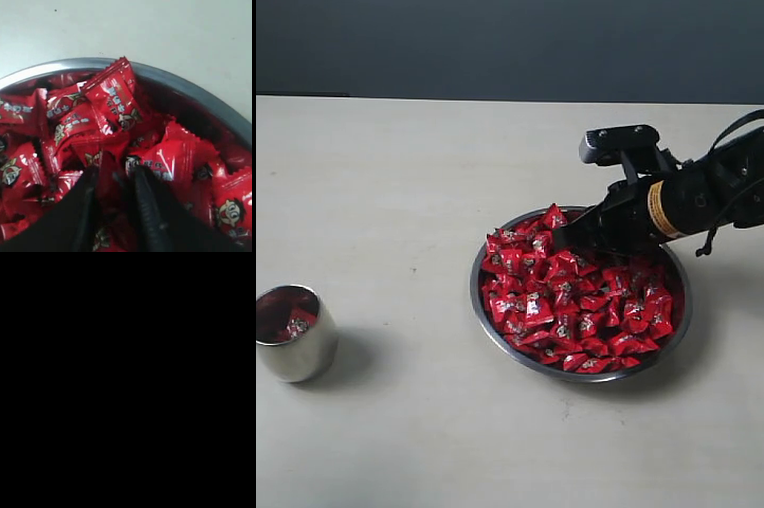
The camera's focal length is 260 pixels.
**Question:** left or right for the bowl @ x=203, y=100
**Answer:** Right.

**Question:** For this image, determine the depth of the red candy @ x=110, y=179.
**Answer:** 11 centimeters.

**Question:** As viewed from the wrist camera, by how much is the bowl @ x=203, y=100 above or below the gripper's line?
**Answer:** Up: 3 centimeters.

